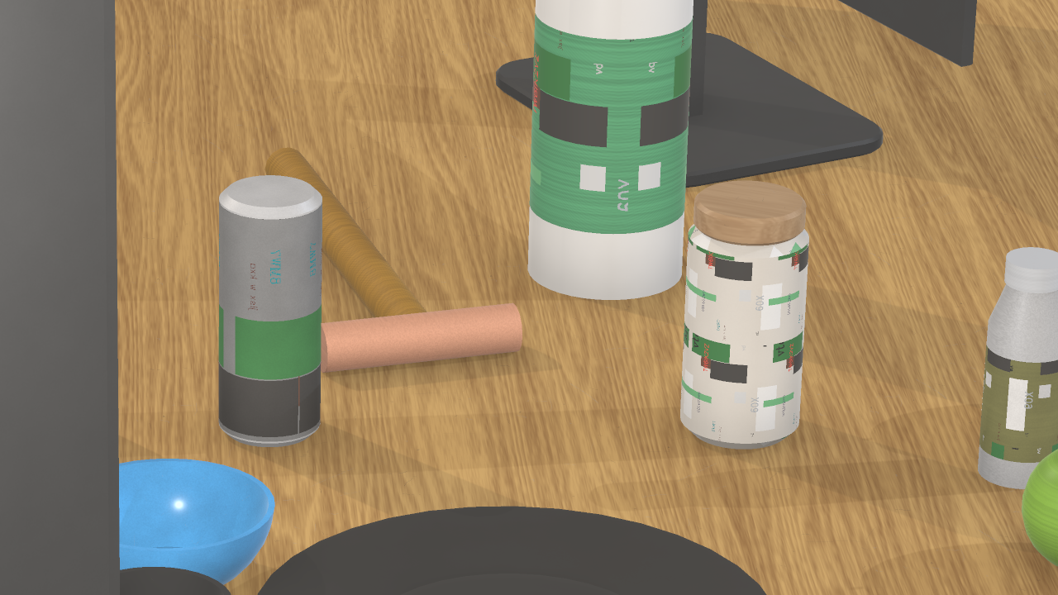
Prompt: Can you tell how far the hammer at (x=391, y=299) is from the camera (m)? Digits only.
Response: 2.52

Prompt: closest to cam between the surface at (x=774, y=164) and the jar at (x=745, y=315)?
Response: jar at (x=745, y=315)

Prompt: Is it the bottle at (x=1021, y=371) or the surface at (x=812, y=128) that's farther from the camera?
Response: surface at (x=812, y=128)

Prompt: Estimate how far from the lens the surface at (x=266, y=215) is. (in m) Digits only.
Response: 2.34

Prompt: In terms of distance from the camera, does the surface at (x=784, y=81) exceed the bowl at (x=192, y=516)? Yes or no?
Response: yes

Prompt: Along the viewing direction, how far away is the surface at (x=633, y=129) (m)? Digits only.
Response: 2.55

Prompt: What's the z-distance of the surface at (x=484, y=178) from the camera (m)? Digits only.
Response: 2.76

